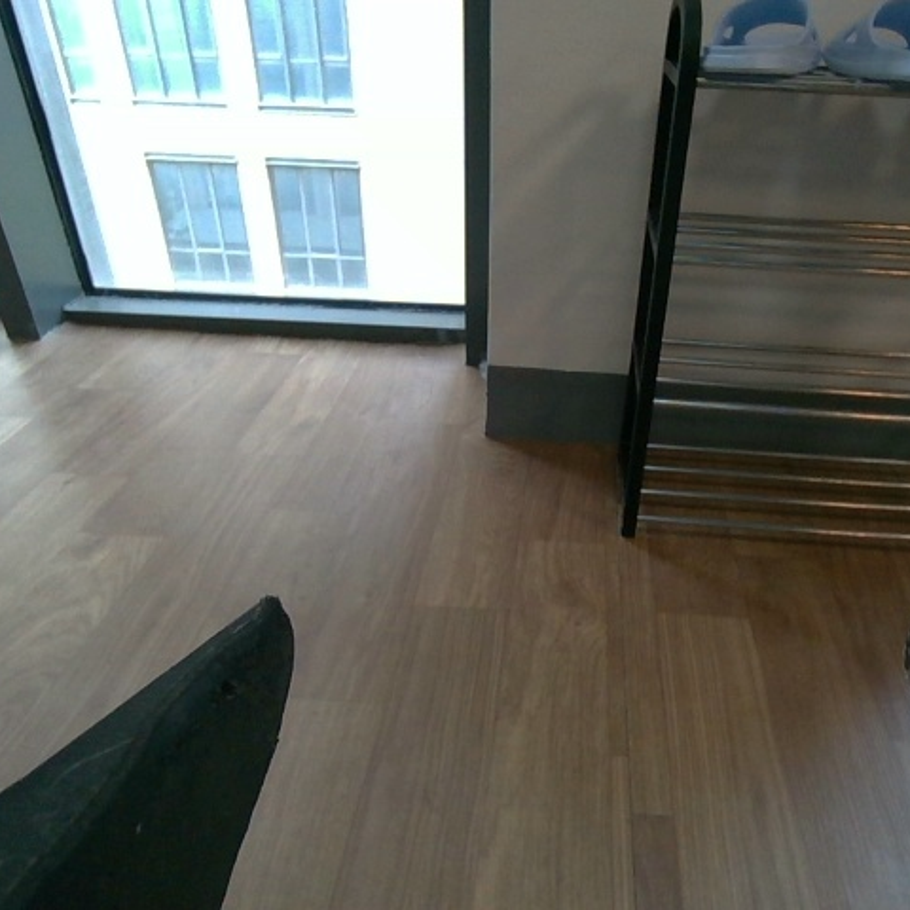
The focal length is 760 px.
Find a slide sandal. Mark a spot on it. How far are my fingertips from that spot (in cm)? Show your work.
Where the fingertips would meet: pixel (590, 625), depth ≈ 10.2 cm
Slide sandal: pixel (776, 42), depth ≈ 69.4 cm
Forward = object depth − fingertip depth = 69.4 − 10.2 = 59.2 cm
Right of the fingertips ≈ 22.5 cm
Down from the fingertips ≈ -41.3 cm
Distance = √(forward² + right² + down²) = √(59.2² + 22.5² + (-41.3)²) = 75.6 cm
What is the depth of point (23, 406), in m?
1.229
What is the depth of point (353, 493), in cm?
103.1
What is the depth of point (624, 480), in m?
1.045
